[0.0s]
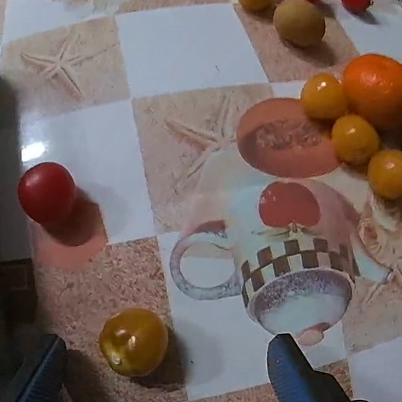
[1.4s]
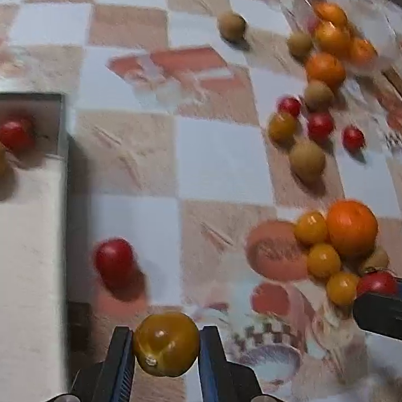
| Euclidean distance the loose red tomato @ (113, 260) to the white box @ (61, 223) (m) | 0.033 |
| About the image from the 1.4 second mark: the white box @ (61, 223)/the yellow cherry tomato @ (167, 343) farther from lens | white box |
